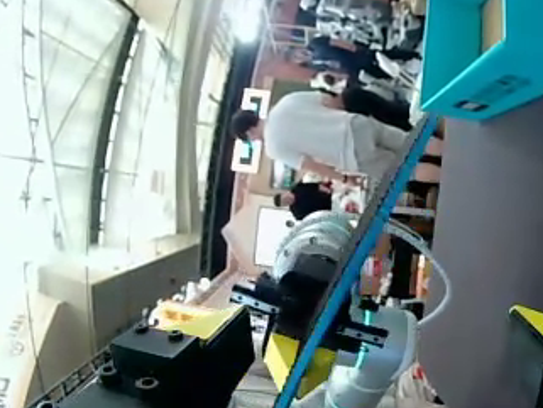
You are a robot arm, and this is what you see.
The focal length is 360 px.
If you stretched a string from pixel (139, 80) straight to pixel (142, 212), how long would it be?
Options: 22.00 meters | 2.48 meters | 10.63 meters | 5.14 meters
2.48 meters

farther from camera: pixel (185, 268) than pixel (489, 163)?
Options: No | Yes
Yes

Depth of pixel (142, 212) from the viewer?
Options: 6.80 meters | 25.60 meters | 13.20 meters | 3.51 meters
6.80 meters

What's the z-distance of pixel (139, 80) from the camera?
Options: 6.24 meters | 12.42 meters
6.24 meters

